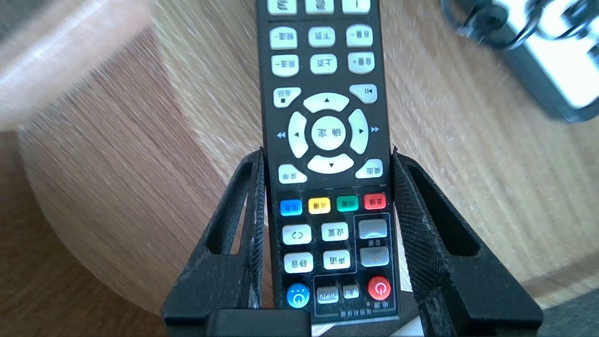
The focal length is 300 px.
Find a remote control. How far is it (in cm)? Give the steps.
Location: (325, 120)
Endpoints: (266, 164), (390, 155)
Size in the image = √((390 - 266)² + (164 - 155)²) = 124 px
Actual size ≈ 4.6 cm
Depth = focal length × actual size / size in the image = 300 × 4.6 / 124 = 11.1 cm
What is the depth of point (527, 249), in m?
0.186
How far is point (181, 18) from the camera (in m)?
0.135
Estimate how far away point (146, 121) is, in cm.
24.6
